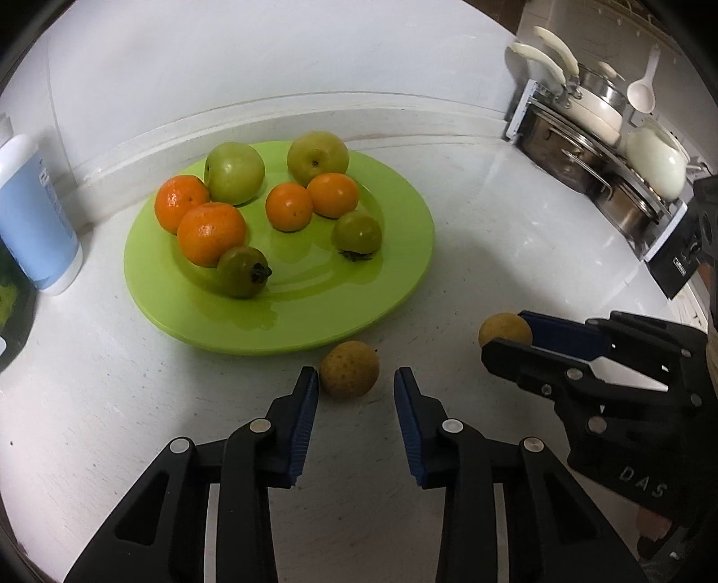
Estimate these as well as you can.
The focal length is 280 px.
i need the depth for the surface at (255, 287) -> 13.2 centimetres
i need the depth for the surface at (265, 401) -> 12.1 centimetres
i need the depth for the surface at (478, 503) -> 4.6 centimetres
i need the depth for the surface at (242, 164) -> 16.3 centimetres
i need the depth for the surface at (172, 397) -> 11.2 centimetres
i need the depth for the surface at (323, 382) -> 11.7 centimetres
